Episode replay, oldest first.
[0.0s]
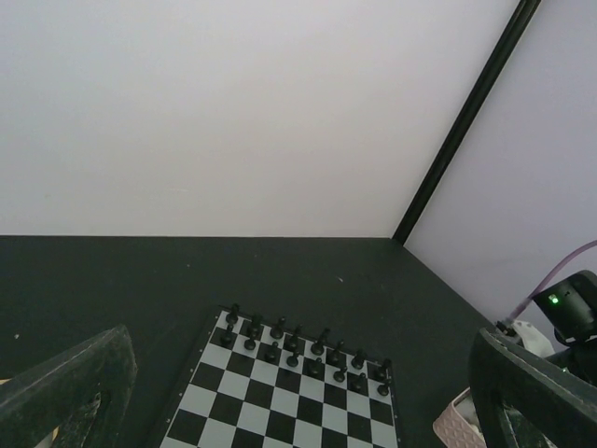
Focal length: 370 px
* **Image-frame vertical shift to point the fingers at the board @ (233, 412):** Down.
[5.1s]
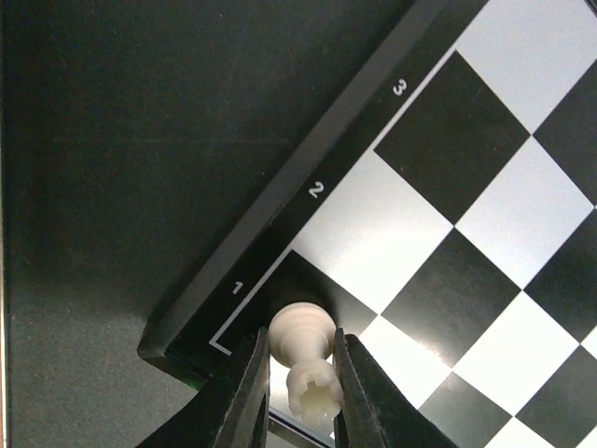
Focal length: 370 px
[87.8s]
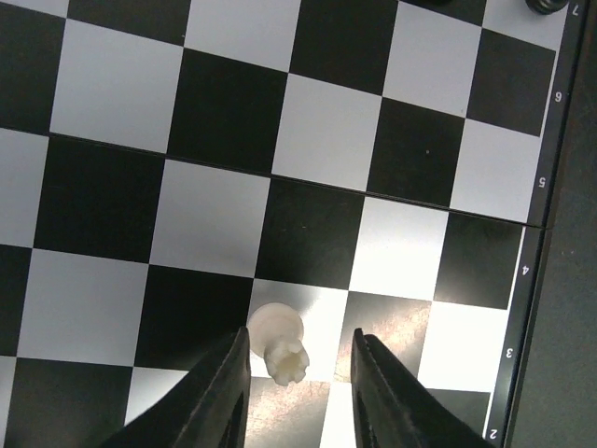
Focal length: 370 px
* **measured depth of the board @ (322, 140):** 116 millimeters.
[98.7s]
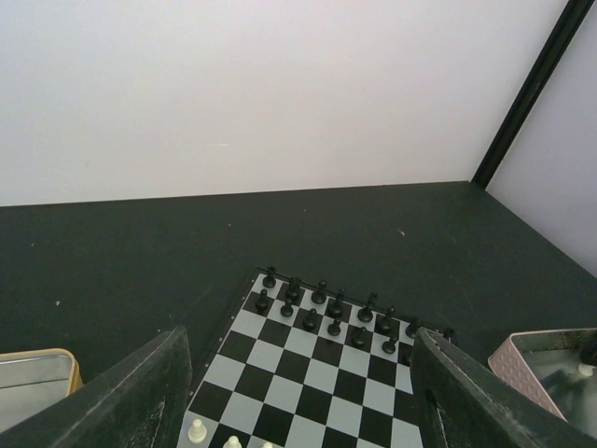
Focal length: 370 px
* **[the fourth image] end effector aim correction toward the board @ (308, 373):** Right: 5 millimeters, down: 233 millimeters.
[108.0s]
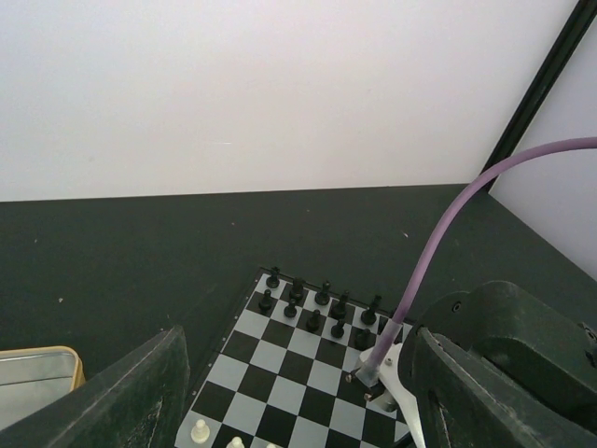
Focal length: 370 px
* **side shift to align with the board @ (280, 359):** Left: 25 millimeters.
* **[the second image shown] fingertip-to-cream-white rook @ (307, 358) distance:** 14 millimeters.
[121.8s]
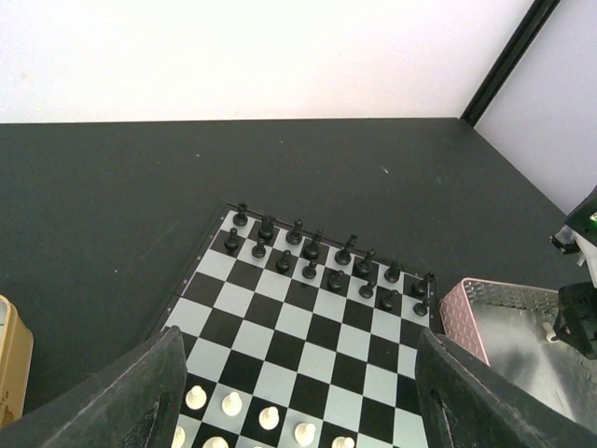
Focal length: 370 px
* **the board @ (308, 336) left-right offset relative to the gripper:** Right: 5 millimeters.
